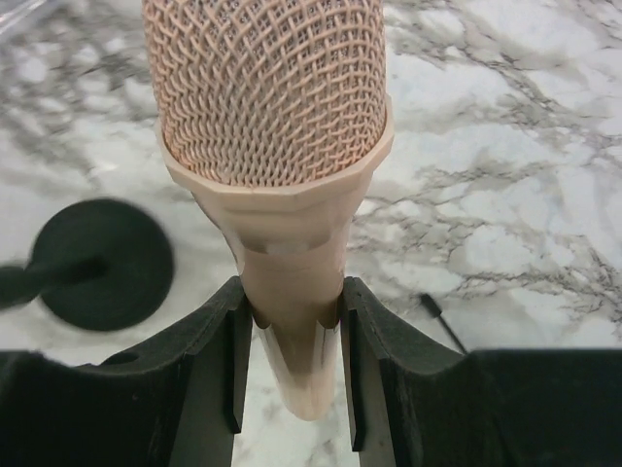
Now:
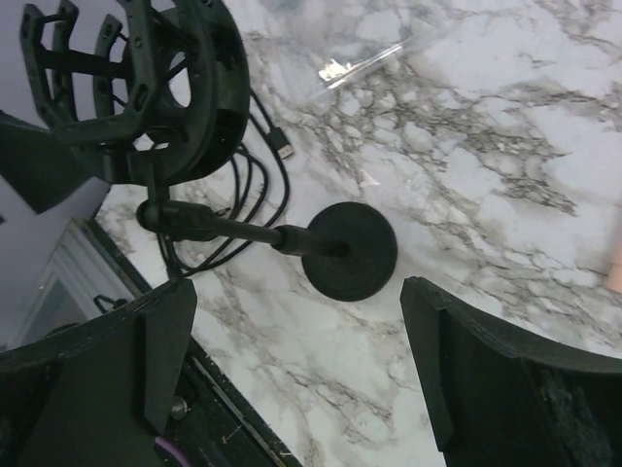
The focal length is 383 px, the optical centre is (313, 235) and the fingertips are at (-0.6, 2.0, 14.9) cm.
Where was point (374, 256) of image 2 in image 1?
[144, 259]
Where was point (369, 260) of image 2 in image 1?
[139, 266]
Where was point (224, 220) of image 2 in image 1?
out of view
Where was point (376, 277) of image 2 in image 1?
[156, 283]
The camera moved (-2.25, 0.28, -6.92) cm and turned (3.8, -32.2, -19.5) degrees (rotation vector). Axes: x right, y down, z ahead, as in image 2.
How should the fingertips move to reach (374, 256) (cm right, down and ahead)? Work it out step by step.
Match in image 1: (144, 259)
Lens distortion: small, but the point shifts too little to triangulate reliably
Depth by eye ≈ 40.2 cm
Right of the camera = (x - centre x) × depth / focal length = (374 - 313) × 40.2 / 383 = 6.4 cm
Down from the camera = (y - centre y) × depth / focal length = (256 - 235) × 40.2 / 383 = 2.2 cm
Offset = (right, down, depth) - fingertips = (6.4, 2.2, 40.2) - (-0.6, 2.0, 14.9) = (7.0, 0.2, 25.3) cm
Between the fingers? no
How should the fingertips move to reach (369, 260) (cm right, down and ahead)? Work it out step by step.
Match in image 1: (139, 266)
Lens distortion: small, but the point shifts too little to triangulate reliably
Depth by eye ≈ 40.3 cm
Right of the camera = (x - centre x) × depth / focal length = (369 - 313) × 40.3 / 383 = 5.9 cm
Down from the camera = (y - centre y) × depth / focal length = (260 - 235) × 40.3 / 383 = 2.6 cm
Offset = (right, down, depth) - fingertips = (5.9, 2.6, 40.3) - (-0.6, 2.0, 14.9) = (6.5, 0.6, 25.4) cm
Between the fingers? no
